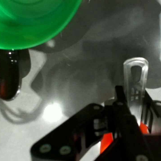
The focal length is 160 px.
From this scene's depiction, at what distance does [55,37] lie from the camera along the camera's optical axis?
173mm

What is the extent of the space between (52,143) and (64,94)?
116 millimetres

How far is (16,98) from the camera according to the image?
8.31 inches

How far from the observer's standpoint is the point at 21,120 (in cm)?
22.6

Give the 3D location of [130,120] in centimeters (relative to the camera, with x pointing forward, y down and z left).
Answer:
(9.6, 2.4, -3.0)

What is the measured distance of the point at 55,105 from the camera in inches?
8.30

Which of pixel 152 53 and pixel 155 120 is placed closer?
pixel 155 120

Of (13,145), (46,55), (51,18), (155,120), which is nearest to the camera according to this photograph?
(155,120)

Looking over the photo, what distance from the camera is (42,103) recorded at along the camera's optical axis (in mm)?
211

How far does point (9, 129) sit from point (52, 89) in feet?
0.293

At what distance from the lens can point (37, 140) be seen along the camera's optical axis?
239 millimetres

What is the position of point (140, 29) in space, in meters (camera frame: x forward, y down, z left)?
(0.160, -0.052, -0.061)

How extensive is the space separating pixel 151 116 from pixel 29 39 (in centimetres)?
11.3

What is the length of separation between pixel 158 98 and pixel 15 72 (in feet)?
0.529

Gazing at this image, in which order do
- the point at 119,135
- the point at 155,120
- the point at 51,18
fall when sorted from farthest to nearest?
the point at 51,18 → the point at 155,120 → the point at 119,135

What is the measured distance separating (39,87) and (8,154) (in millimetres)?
127

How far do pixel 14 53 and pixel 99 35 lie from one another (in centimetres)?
8.2

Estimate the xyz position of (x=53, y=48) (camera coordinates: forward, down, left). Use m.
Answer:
(0.179, -0.034, 0.028)

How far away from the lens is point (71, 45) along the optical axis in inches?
6.90

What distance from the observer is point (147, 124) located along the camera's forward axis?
0.436 ft

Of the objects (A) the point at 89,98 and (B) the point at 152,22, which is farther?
(A) the point at 89,98

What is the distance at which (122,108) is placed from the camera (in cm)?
11.7

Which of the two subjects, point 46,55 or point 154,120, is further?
point 46,55
